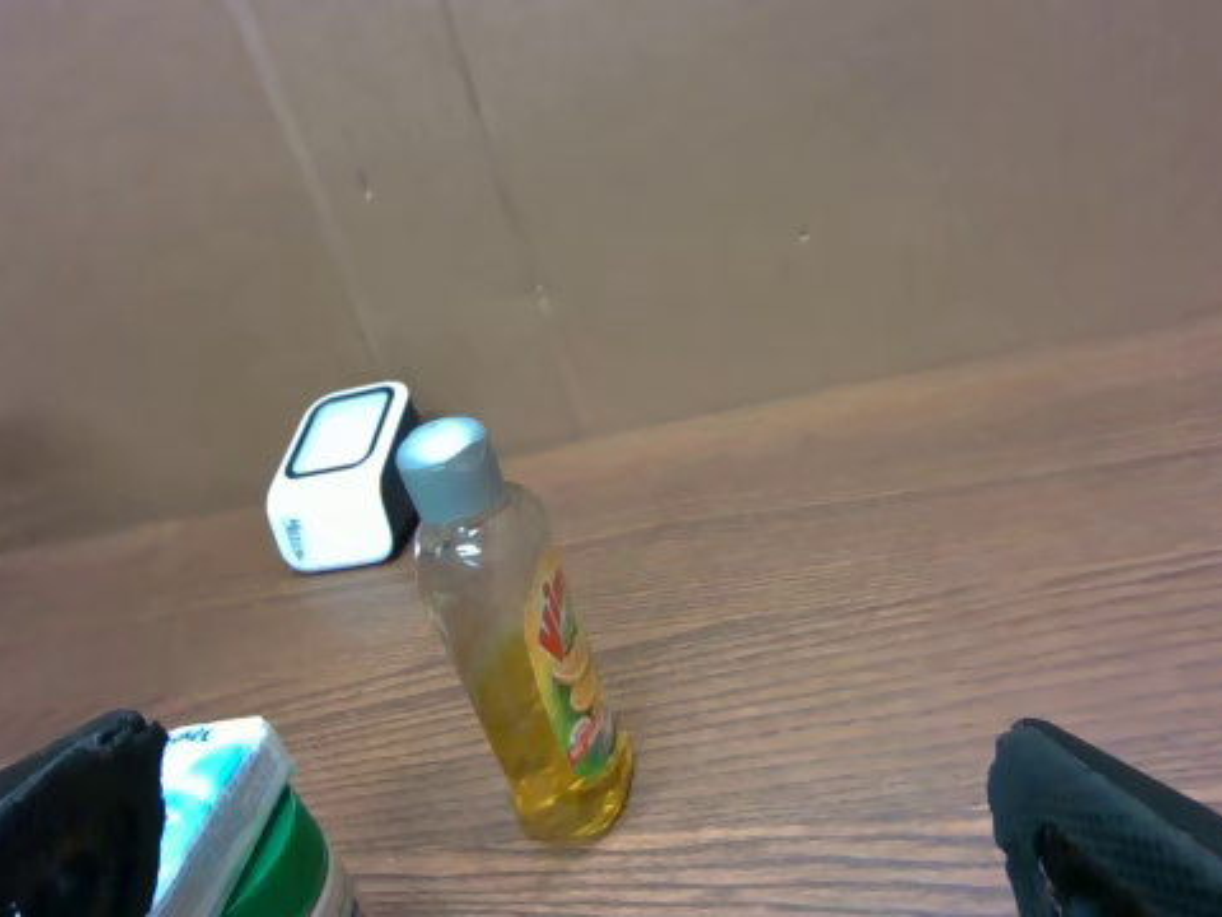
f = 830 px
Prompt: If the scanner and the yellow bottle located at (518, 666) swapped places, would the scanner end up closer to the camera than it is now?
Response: yes

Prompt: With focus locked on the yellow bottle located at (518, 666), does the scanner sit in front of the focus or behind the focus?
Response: behind the focus

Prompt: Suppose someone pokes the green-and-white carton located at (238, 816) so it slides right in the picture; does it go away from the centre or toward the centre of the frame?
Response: toward the centre

